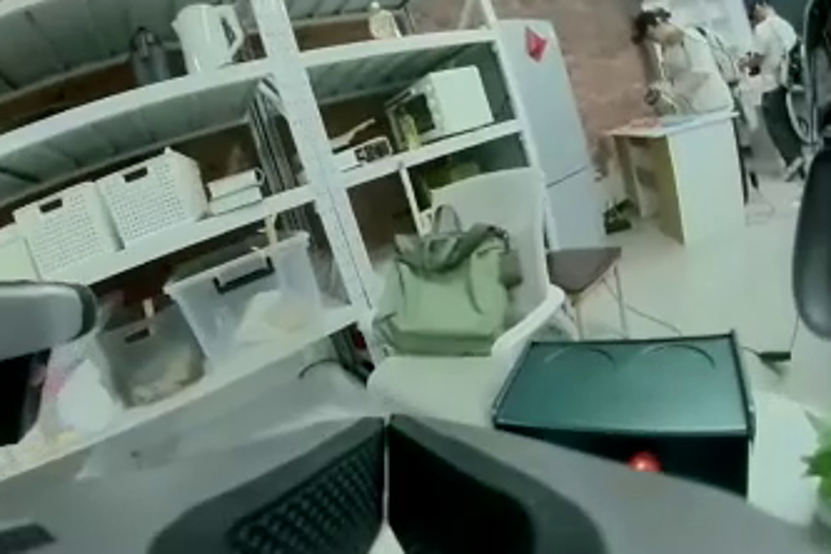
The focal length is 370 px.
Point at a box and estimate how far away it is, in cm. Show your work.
Location: (260, 298)
Edge pixels: (186, 318), (316, 274)
Span in the image = √((316 - 186)² + (318 - 274)²) = 137 px
Physical span ≈ 39.2 cm
Distance from the camera = focal length × physical span / span in the image = 370 × 39.2 / 137 = 105.9 cm
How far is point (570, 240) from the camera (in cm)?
178.0
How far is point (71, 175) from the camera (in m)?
1.27
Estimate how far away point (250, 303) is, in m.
1.03
